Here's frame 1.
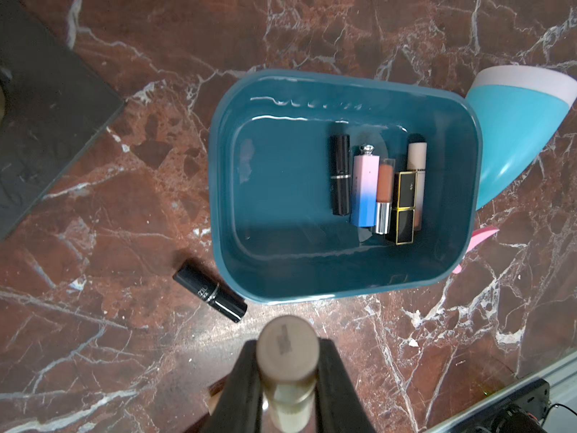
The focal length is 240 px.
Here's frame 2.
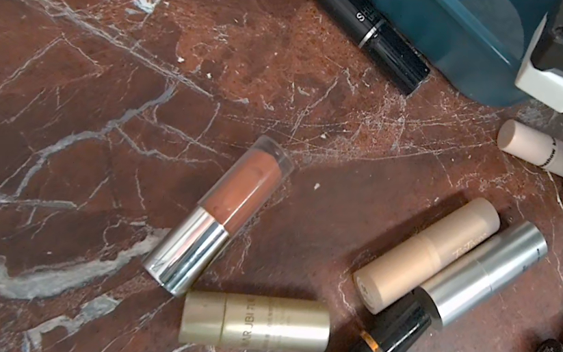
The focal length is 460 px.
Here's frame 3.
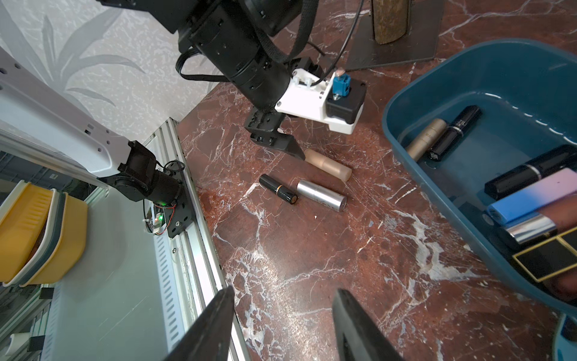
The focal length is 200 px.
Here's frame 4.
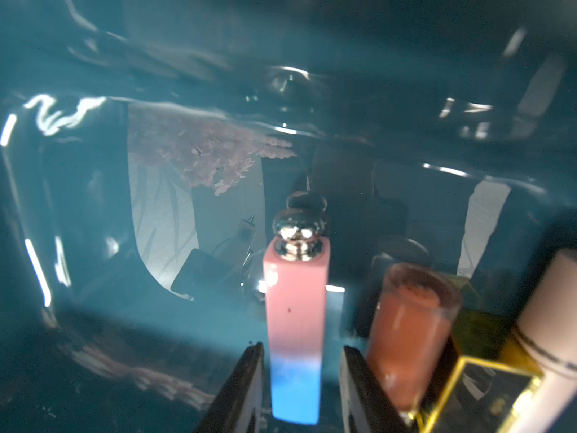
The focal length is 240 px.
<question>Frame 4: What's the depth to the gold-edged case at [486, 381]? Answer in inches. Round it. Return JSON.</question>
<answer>{"value_in": 3}</answer>
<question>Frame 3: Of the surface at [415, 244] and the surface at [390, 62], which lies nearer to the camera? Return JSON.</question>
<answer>{"value": "surface at [415, 244]"}</answer>
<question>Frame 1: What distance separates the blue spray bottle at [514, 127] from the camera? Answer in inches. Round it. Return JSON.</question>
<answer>{"value_in": 9}</answer>
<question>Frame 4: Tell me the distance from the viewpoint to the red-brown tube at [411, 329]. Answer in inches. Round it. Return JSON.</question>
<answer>{"value_in": 3}</answer>
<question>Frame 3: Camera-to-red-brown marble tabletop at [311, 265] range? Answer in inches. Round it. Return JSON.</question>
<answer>{"value_in": 11}</answer>
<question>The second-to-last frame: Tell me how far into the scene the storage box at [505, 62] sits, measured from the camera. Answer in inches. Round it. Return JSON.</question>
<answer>{"value_in": 9}</answer>
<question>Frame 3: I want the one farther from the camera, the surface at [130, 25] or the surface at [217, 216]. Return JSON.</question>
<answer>{"value": "surface at [130, 25]"}</answer>
